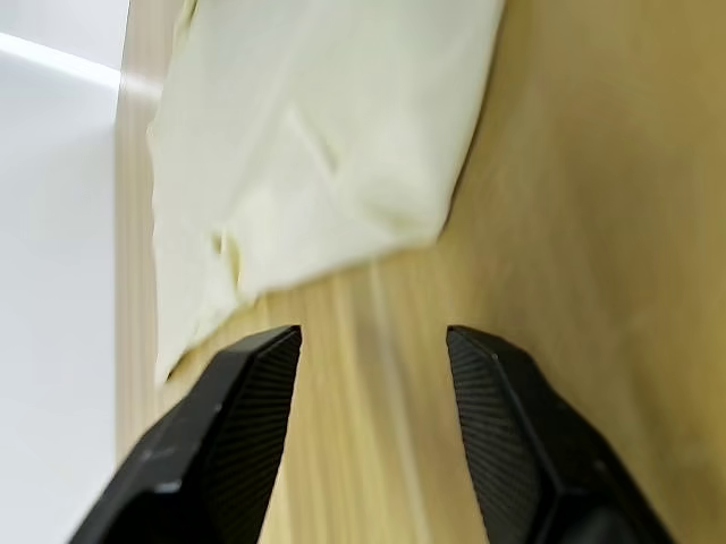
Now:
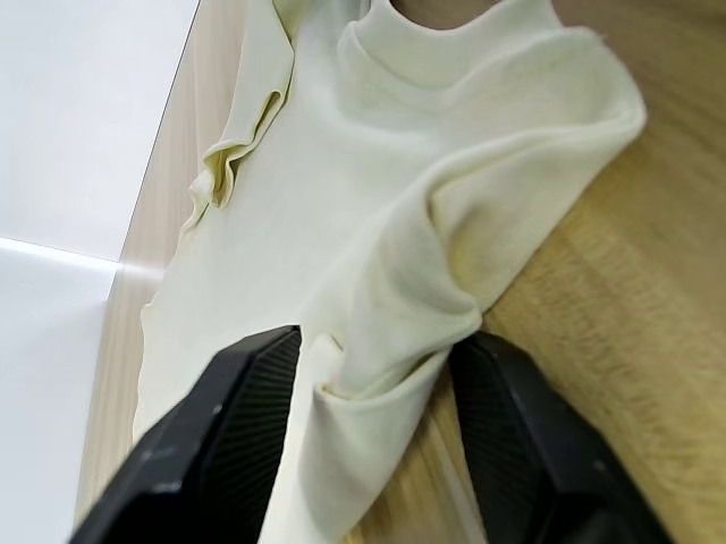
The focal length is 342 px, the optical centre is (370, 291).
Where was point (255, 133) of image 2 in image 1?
out of view
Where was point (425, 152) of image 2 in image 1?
out of view
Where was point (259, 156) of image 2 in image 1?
out of view
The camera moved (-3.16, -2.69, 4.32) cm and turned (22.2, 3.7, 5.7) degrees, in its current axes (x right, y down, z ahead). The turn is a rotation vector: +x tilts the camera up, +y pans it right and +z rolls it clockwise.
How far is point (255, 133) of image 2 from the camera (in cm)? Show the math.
Match in image 1: out of view, so can't triangulate
Estimated depth ≈ 22.6 cm
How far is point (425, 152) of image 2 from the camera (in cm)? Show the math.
Match in image 1: out of view, so can't triangulate
Estimated depth ≈ 10.1 cm
